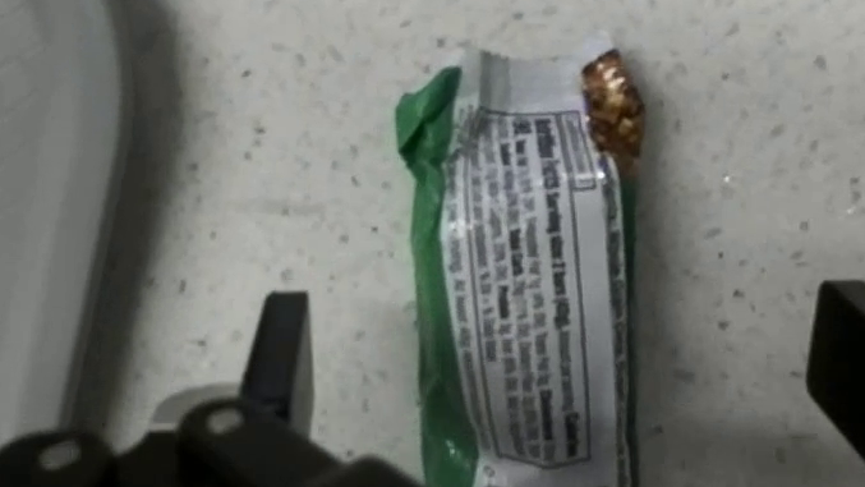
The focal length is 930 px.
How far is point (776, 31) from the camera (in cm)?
18.0
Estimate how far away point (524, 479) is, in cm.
17.7
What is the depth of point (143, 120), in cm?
19.2
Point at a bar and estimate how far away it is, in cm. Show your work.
Pixel: (524, 280)
Edge pixels: (416, 296), (632, 280)
Apparent size = sqrt((632 - 416)**2 + (296 - 280)**2) = 217 px
True size ~ 3.9 cm
Depth = focal length * true size / apparent size = 930 * 3.9 / 217 = 16.7 cm
